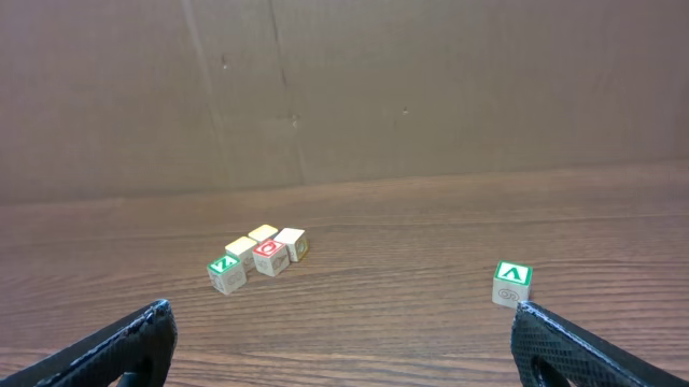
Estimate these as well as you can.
Between the point at <350, 266> and the point at <252, 346>, the object deeper in the scene is the point at <350, 266>.
The range offset of the point at <75, 289> beyond the point at <74, 368> is 38 centimetres.
From the viewpoint of this photo, the point at <318, 167> is 63 centimetres away.
Of the pair the point at <210, 367> and the point at <461, 216>, the one farther out is the point at <461, 216>.
